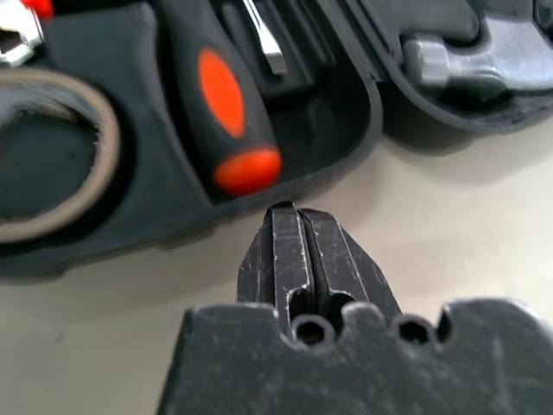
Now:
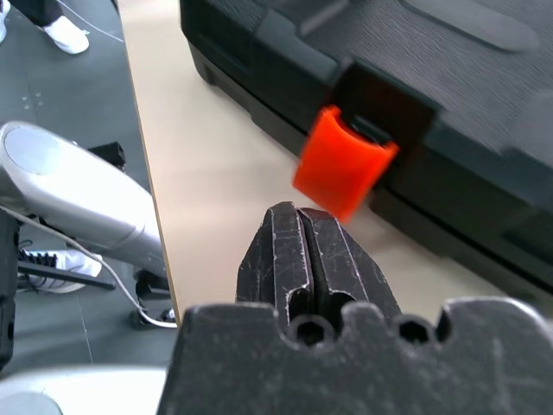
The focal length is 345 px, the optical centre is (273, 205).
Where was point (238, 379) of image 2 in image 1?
on the gripper
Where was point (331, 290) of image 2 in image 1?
on the gripper
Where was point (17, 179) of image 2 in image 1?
out of view
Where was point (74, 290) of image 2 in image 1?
out of view
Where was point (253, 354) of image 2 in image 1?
on the gripper
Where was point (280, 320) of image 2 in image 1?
on the gripper
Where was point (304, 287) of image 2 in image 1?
on the gripper
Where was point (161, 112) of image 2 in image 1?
out of view
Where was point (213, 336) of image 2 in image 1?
on the gripper
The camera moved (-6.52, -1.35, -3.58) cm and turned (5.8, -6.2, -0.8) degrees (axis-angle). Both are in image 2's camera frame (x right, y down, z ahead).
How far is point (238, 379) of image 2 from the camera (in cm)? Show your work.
In image 1: it moves with the camera, so can't triangulate
Depth ≈ 4.4 cm
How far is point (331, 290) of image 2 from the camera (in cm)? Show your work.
In image 1: it moves with the camera, so can't triangulate
Depth ≈ 6.2 cm
